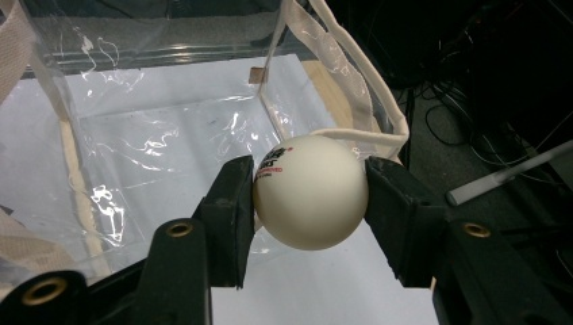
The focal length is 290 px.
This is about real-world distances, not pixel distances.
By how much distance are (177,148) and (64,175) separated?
0.114 metres

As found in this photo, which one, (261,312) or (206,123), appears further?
(206,123)

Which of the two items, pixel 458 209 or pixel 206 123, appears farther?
pixel 458 209

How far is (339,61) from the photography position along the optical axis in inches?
9.70

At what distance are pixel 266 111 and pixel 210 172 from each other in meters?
0.125

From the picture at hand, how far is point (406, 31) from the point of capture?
1.411 meters

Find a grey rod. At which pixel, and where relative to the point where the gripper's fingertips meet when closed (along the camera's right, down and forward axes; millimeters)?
(506,174), offset (1041, 50, 1278)

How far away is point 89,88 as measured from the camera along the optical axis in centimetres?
34.6

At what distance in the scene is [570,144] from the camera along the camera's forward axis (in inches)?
45.54

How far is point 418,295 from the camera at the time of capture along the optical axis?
0.354 metres

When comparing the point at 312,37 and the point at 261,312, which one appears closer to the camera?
the point at 312,37

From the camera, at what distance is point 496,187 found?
1.423 metres

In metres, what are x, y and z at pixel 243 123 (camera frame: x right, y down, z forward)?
(-0.057, -0.051, 0.395)

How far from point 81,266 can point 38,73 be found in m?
0.170

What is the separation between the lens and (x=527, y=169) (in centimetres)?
131.0

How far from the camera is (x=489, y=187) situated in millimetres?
1381

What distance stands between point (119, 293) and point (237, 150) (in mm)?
316

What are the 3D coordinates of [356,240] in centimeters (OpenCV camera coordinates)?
(8.7, 9.7, 36.4)

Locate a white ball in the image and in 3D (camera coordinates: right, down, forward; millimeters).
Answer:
(311,190), at (6, 7, 74)
